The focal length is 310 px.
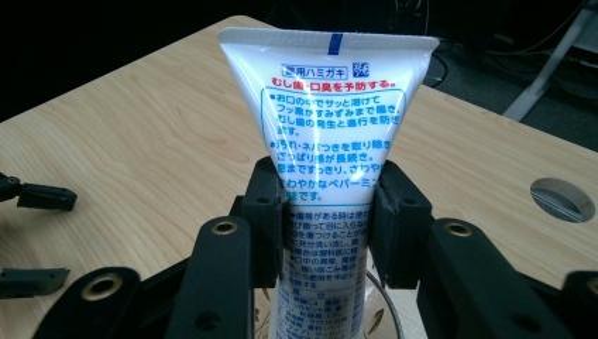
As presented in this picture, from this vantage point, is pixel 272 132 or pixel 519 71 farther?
pixel 519 71

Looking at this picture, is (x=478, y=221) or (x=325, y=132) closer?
(x=325, y=132)

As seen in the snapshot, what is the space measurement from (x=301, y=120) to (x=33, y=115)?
1.507ft

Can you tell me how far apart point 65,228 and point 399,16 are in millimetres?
1738

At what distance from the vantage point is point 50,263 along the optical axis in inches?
10.16

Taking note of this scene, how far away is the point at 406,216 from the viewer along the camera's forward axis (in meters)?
0.074

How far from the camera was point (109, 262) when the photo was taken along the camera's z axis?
25.6 cm

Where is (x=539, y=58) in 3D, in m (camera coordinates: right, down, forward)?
(1.215, -0.558, 1.534)

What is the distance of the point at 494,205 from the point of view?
0.906ft

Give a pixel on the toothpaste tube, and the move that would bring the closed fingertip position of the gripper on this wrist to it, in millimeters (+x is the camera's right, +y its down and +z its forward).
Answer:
(325, 106), offset (-2, -24, -28)

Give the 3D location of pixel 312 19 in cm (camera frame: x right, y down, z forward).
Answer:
(6.9, -74.1, 150.9)

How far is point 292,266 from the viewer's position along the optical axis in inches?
3.55

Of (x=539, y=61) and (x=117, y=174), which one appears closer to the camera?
(x=117, y=174)

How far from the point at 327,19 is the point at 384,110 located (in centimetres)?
162.4

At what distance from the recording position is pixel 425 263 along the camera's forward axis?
7.3 centimetres

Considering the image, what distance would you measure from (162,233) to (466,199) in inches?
10.87

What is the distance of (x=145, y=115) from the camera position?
379 millimetres

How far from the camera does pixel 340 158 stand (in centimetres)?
8.5
